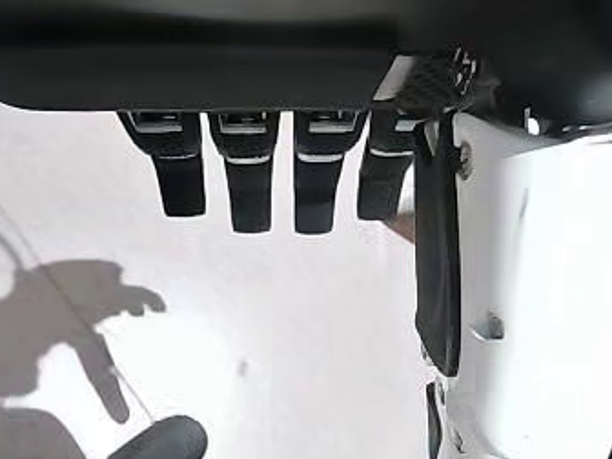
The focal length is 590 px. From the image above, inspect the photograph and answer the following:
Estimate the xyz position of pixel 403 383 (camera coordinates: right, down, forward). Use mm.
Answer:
(114, 181, 690)

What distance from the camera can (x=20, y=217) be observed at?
0.580 m

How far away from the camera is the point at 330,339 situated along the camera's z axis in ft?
2.195

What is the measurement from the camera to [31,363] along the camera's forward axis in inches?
21.84

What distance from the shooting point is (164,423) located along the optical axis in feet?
1.918

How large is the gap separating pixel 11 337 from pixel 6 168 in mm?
169

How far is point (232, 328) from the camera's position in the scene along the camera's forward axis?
63.2 centimetres

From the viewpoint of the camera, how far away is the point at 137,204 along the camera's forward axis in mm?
625

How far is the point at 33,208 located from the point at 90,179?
0.207 feet

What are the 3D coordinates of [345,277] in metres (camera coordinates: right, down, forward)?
(0.045, 0.057, 0.692)

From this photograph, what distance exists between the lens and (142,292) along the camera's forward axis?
23.83 inches

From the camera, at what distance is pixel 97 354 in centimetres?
57.7

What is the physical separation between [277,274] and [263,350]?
0.087 meters

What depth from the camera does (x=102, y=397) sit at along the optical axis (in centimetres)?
57.1

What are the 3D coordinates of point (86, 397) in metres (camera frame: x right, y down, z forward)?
(-0.216, 0.165, 0.565)
